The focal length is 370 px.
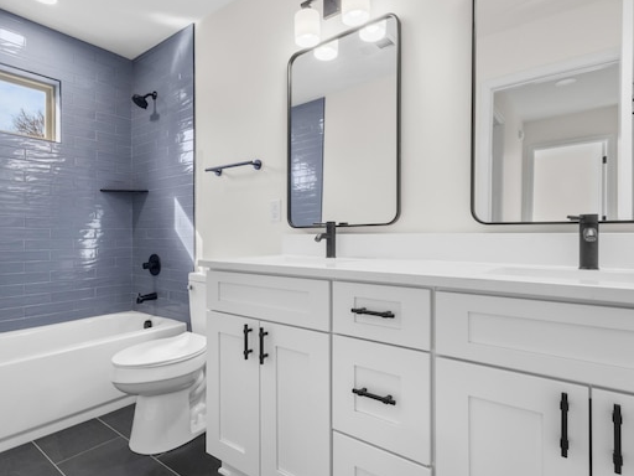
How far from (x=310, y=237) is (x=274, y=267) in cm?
59

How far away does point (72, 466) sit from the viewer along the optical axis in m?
1.61

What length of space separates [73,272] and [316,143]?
2.07 metres

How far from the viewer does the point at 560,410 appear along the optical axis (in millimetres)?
847

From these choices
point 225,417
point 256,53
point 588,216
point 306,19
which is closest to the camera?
point 588,216

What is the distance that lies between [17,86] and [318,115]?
7.21ft

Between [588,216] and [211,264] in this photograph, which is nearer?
[588,216]

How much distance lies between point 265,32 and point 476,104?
1.30 metres

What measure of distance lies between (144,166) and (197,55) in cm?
97

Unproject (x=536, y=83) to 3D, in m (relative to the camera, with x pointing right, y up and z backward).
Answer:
(0.77, 0.54, -1.37)

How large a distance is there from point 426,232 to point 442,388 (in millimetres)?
739

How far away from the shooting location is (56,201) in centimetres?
250

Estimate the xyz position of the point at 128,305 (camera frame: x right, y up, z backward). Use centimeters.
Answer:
(-157, -56, -293)

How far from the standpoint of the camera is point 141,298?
8.88ft

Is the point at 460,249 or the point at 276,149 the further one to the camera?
the point at 276,149

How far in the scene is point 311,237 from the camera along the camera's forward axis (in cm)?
186

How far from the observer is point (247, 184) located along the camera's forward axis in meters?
2.20

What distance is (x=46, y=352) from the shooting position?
6.13 feet

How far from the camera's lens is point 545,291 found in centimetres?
85

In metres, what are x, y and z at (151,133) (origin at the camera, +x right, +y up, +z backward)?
(-1.32, 0.83, -2.83)

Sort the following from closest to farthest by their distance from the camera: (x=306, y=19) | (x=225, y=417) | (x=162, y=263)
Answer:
(x=225, y=417), (x=306, y=19), (x=162, y=263)

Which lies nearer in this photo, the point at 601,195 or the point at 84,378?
the point at 601,195

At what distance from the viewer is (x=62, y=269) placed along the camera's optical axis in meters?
2.53
